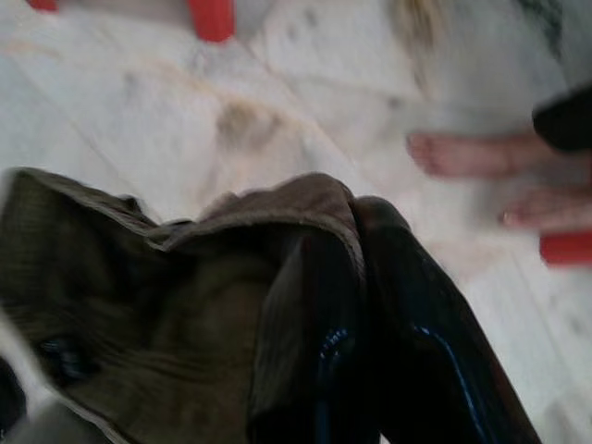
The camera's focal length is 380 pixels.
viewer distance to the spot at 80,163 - 617 millimetres.
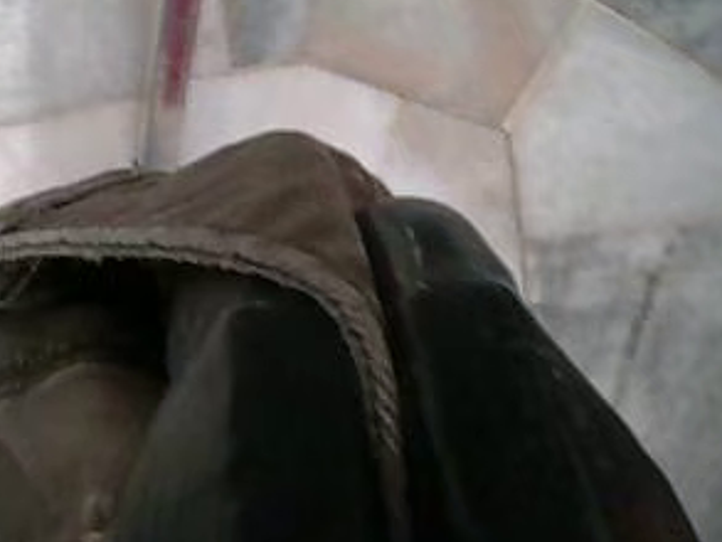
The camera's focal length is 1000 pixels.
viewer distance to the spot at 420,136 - 690 millimetres.
